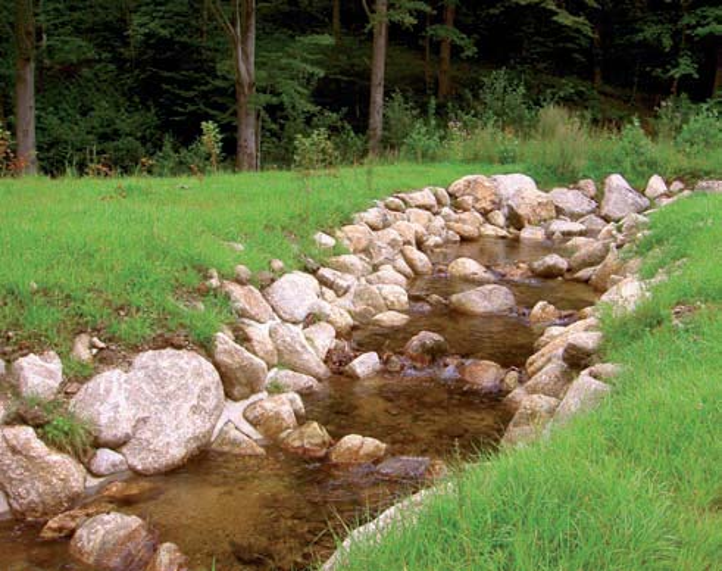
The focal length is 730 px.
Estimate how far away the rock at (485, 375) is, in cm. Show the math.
Edges: (459, 373), (506, 373)
Real size ~ 36.6 cm
Size in the image = 506 - 459 = 47 px
Depth = focal length * real size / size in the image = 730 * 36.6 / 47 = 568.5 cm
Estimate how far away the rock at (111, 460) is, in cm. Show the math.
Edges: (88, 463), (127, 463)
Real size ~ 22.4 cm
Size in the image = 127 - 88 = 39 px
Depth = focal length * real size / size in the image = 730 * 22.4 / 39 = 419.3 cm
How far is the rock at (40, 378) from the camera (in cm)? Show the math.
Edges: (11, 374), (63, 374)
Real size ~ 30.4 cm
Size in the image = 63 - 11 = 52 px
Depth = focal length * real size / size in the image = 730 * 30.4 / 52 = 426.8 cm
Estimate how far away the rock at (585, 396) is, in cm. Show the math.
Edges: (556, 421), (598, 379)
Real size ~ 33.3 cm
Size in the image = sqrt((598 - 556)**2 + (421 - 379)**2) = 59 px
Depth = focal length * real size / size in the image = 730 * 33.3 / 59 = 412.0 cm
